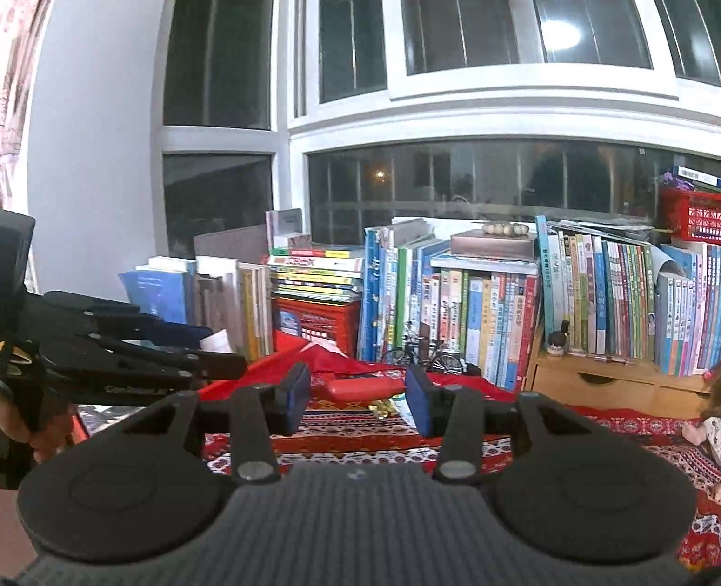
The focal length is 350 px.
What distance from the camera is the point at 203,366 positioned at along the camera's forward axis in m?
0.194

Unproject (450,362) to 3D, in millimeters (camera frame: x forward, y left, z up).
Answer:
(662, -178, -139)

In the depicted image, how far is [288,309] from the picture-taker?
82.3 cm

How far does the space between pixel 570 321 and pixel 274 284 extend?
0.664 meters

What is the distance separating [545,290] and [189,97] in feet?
3.083

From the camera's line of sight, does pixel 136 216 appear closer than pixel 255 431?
No

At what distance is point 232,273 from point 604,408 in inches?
30.83

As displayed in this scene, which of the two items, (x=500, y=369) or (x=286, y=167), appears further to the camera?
(x=286, y=167)

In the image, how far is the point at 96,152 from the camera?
53.3 cm

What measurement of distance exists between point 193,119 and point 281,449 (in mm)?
806

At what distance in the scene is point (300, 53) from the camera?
90.9cm

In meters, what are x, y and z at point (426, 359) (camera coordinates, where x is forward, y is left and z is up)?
(0.697, -0.135, -0.137)

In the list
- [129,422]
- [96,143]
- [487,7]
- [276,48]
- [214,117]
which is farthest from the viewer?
[276,48]

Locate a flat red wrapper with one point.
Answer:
(366,386)

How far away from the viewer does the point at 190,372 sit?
0.181 metres

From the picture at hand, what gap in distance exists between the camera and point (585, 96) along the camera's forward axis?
1.665ft

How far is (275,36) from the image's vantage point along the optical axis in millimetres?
872

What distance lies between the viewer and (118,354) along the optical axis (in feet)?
0.486
